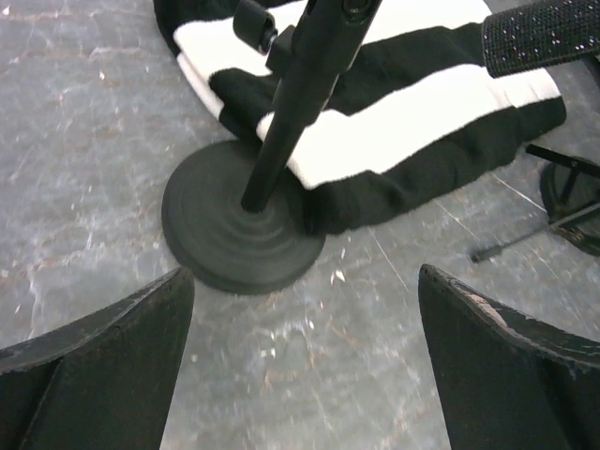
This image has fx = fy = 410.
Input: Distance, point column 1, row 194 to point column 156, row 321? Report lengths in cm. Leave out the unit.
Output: 19.1
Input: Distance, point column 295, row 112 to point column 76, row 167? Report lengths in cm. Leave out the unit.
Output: 16.6
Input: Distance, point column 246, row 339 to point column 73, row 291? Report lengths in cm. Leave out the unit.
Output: 10.2
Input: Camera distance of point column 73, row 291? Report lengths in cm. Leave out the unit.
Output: 23.2
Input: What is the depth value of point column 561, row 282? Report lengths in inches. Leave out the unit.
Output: 13.9
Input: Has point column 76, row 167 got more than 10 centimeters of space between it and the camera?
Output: Yep.
